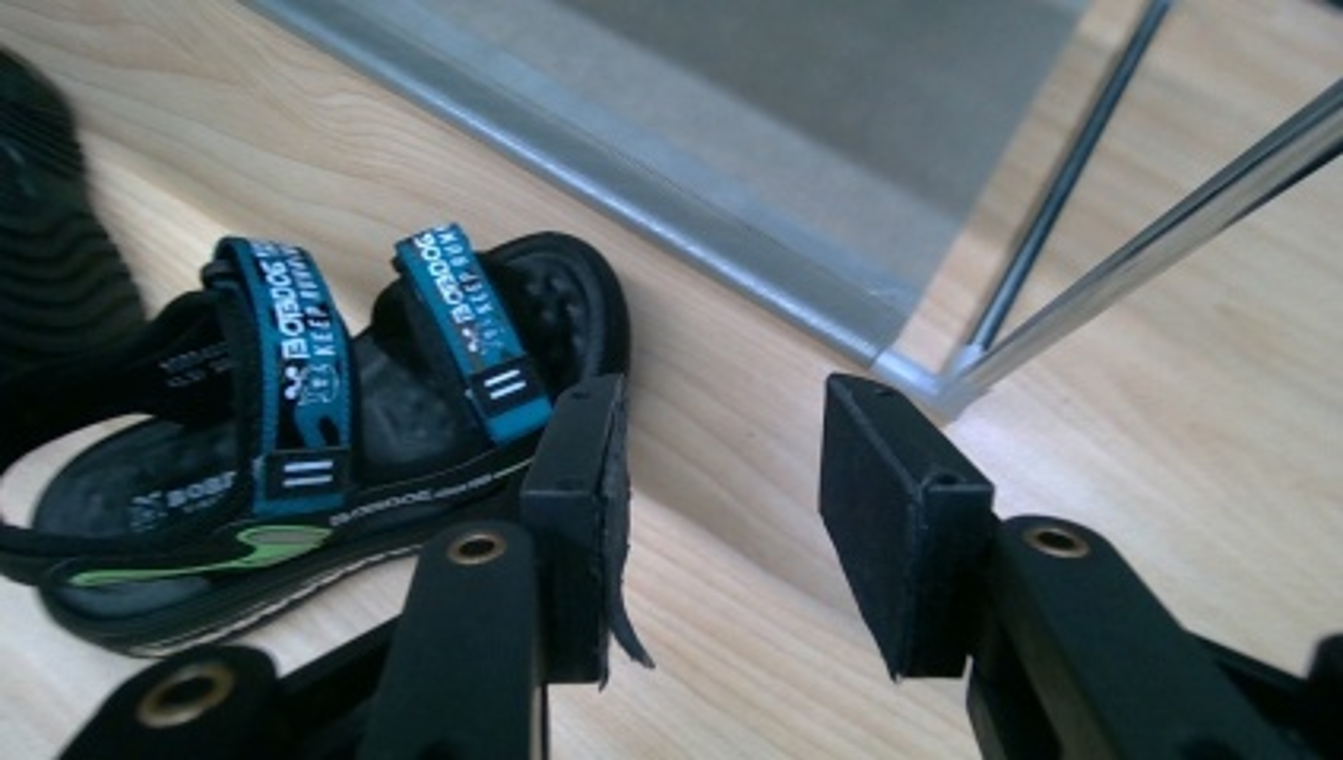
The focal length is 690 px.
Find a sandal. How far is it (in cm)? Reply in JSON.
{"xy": [324, 441], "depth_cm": 16.2}
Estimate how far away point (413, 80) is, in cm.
29.0
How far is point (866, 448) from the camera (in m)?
0.086
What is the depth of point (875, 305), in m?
0.266
